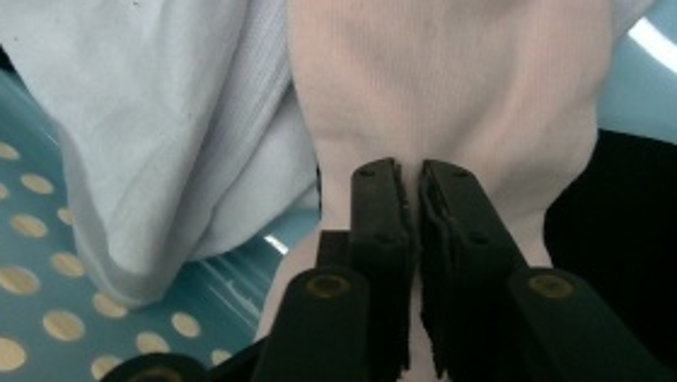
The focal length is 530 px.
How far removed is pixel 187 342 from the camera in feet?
0.46

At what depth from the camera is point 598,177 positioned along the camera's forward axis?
0.13m

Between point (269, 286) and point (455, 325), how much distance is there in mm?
94

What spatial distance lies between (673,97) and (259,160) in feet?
0.37

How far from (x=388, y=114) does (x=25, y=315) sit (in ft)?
0.29

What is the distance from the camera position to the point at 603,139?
0.449ft

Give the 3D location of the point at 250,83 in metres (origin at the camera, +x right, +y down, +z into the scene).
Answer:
(-0.022, -0.027, 0.132)

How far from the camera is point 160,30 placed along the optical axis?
12.6 centimetres

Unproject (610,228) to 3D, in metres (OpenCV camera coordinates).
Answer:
(0.068, 0.009, 0.129)

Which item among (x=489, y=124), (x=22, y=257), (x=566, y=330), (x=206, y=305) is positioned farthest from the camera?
(x=206, y=305)

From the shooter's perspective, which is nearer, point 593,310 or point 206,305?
point 593,310

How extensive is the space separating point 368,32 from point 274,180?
5.9 centimetres

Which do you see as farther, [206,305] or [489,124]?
[206,305]

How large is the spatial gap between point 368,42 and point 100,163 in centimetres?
8.1

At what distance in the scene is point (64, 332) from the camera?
0.12m

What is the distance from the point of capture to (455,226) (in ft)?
0.26

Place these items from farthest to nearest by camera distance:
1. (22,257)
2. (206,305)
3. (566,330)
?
(206,305) > (22,257) > (566,330)

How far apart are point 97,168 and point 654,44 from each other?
0.496 feet

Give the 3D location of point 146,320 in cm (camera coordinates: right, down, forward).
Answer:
(-4.9, 3.3, 13.8)

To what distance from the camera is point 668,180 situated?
0.13 meters

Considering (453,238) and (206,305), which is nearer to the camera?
(453,238)

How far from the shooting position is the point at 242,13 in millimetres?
123

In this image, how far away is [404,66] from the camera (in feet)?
0.32
